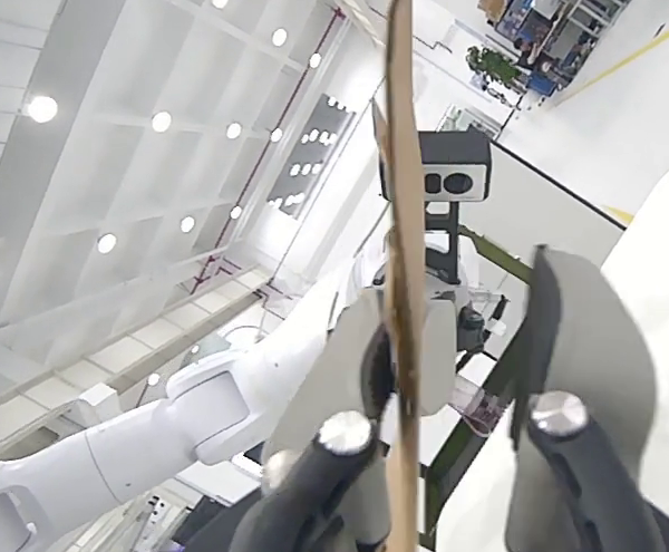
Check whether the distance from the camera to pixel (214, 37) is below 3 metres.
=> No
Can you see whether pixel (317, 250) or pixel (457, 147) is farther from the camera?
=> Pixel (317, 250)
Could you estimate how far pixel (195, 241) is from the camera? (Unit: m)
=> 6.96 metres
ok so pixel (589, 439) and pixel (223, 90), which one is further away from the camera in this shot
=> Pixel (223, 90)
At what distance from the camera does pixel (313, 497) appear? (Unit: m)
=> 0.08 metres
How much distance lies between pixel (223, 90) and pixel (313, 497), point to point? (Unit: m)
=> 6.48 metres
